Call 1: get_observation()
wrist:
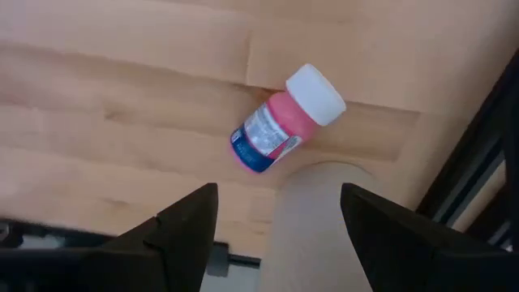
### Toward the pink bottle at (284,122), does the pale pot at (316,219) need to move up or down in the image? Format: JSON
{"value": "up"}

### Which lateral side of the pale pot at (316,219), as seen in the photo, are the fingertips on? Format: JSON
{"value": "left"}

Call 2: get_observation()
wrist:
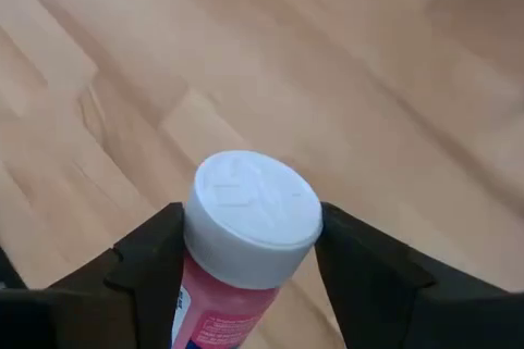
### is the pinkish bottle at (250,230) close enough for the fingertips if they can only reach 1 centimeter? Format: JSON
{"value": false}

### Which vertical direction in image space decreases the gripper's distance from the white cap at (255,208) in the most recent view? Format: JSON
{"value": "up"}

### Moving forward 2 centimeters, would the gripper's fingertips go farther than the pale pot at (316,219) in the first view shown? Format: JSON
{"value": false}

